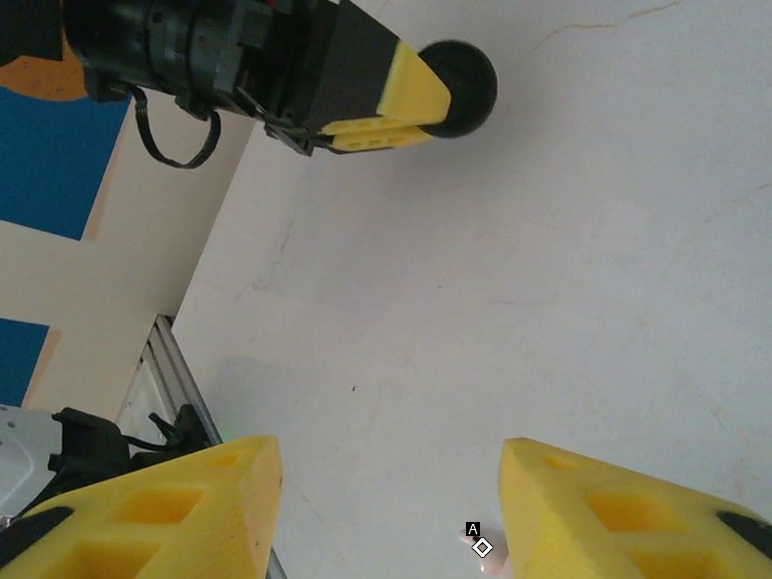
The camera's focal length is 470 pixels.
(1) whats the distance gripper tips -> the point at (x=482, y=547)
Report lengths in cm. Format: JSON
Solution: {"answer_cm": 17.8}
